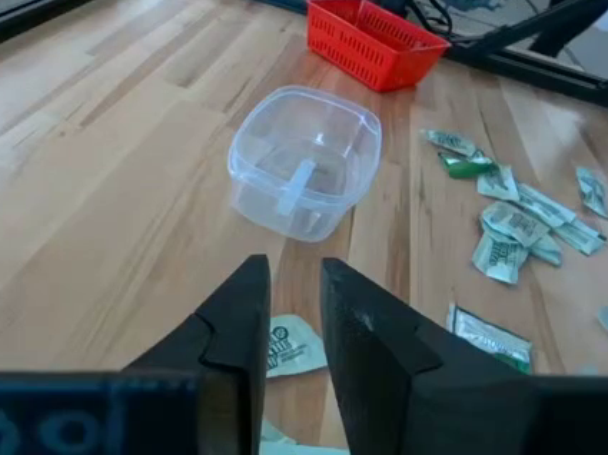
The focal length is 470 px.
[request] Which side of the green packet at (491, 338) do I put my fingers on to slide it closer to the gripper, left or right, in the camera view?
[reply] right
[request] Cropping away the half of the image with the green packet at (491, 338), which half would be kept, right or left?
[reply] left
